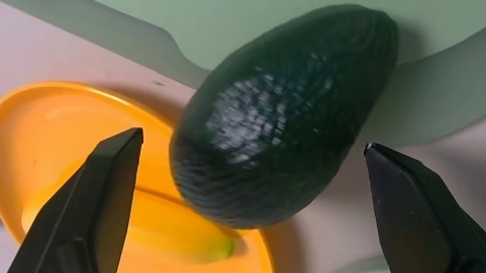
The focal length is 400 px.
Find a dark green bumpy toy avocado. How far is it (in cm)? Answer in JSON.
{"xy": [288, 113], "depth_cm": 12.0}
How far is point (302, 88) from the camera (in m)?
0.119
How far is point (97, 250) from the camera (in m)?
0.083
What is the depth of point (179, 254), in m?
0.209
